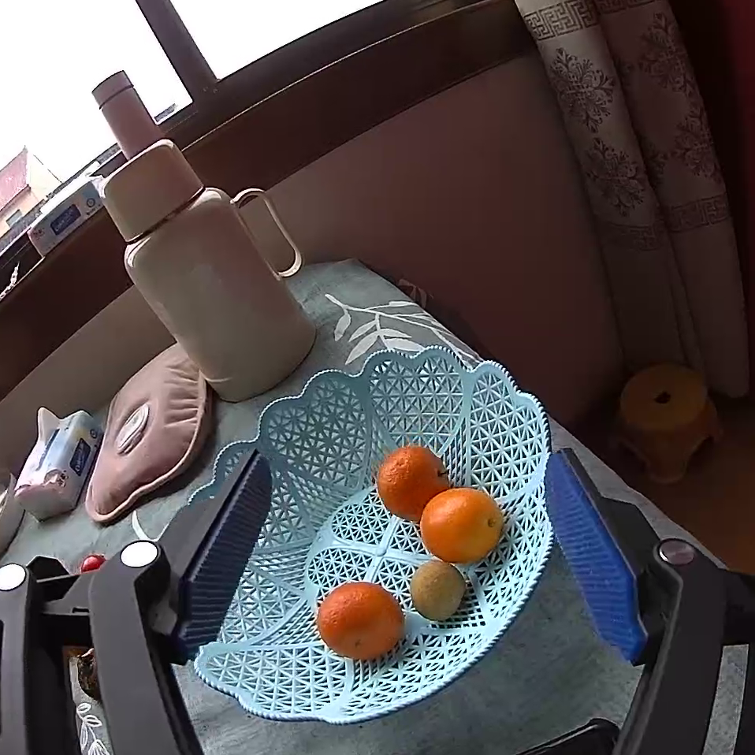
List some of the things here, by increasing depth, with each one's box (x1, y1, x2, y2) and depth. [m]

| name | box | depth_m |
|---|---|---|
| orange fruit | [316, 582, 404, 660] | 0.185 |
| orange fruit | [420, 488, 504, 563] | 0.210 |
| orange fruit | [376, 444, 450, 522] | 0.244 |
| beige thermos jug | [103, 140, 315, 401] | 0.382 |
| yellow plastic stool | [618, 364, 723, 483] | 0.881 |

